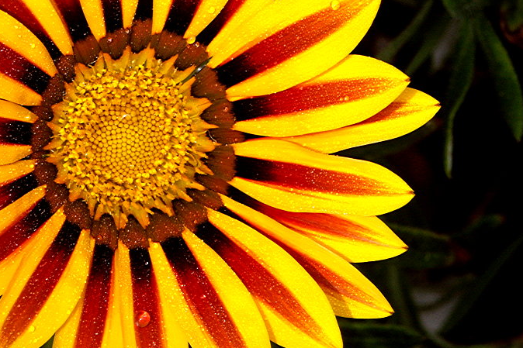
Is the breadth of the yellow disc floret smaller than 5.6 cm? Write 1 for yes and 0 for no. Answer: 1
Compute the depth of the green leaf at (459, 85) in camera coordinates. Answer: 20 cm
